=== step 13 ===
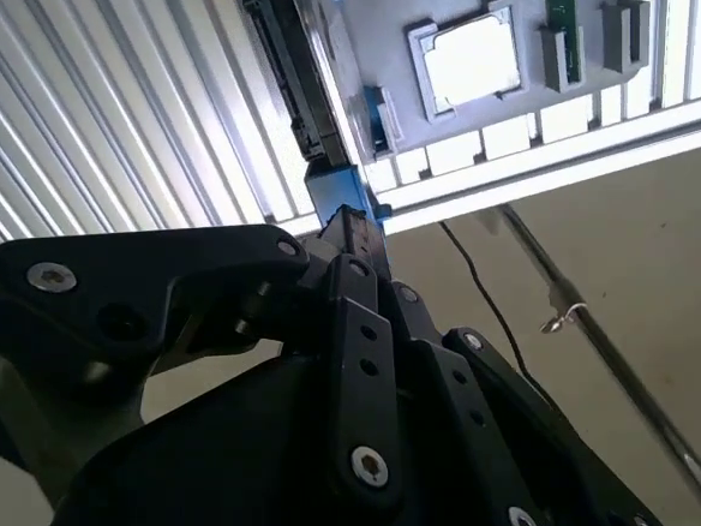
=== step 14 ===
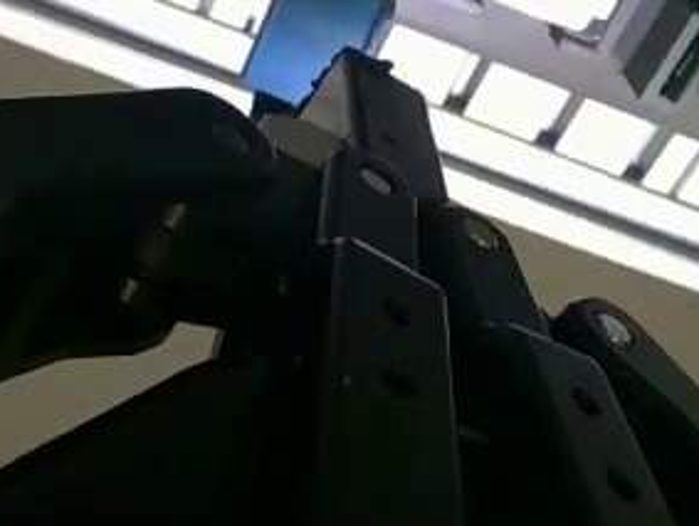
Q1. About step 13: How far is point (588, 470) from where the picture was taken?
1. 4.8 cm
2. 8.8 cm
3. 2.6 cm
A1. 2

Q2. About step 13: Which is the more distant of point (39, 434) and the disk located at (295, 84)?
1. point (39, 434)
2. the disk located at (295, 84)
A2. 2

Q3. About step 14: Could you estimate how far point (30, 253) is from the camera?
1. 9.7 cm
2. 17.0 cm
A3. 1

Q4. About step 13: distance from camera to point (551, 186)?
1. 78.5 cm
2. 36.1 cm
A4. 2

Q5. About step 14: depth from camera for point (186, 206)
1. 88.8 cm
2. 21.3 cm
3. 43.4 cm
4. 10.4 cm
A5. 4

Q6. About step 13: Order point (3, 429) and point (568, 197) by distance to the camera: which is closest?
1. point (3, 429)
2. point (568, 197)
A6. 1

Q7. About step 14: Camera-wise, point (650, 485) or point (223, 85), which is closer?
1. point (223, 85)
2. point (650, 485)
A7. 2

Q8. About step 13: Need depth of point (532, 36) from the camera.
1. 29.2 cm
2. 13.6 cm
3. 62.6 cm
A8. 1

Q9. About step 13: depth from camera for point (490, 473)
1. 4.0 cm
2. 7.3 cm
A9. 2

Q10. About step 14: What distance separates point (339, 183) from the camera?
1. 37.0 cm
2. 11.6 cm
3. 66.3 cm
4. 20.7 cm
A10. 2

